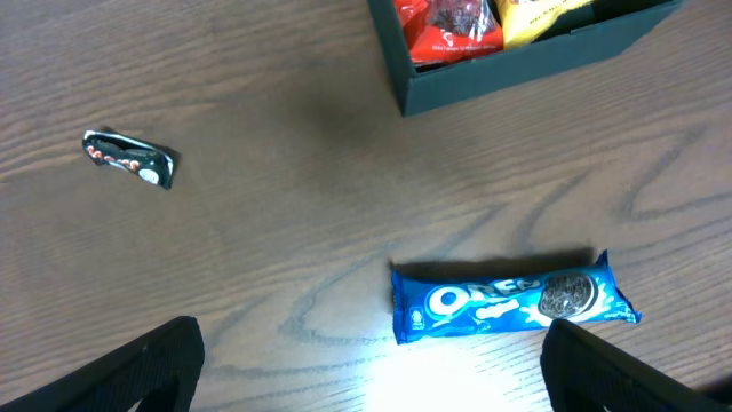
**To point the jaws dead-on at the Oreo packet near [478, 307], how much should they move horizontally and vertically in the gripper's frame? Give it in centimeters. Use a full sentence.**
To center the Oreo packet near [478, 307] on the tool axis, the gripper moves 8.2 centimeters right and 11.7 centimeters down.

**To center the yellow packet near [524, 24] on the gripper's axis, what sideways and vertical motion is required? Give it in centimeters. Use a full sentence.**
The alignment correction needed for the yellow packet near [524, 24] in the gripper frame is 12.1 centimeters right and 7.3 centimeters up.

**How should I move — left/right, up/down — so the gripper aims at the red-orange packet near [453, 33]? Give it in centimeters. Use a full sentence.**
The gripper is lined up with the red-orange packet near [453, 33] once it moves 6.4 centimeters right and 6.6 centimeters up.

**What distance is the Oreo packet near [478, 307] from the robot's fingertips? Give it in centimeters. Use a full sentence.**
The Oreo packet near [478, 307] lies roughly 20.4 centimeters from the fingertips.

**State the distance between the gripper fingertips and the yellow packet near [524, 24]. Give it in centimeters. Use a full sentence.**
From the fingertips, the distance to the yellow packet near [524, 24] comes to 28.7 centimeters.

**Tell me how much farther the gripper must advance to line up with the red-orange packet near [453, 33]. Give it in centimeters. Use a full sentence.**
Measured along the approach axis, the fingertips are short of the red-orange packet near [453, 33] by 24.0 centimeters.

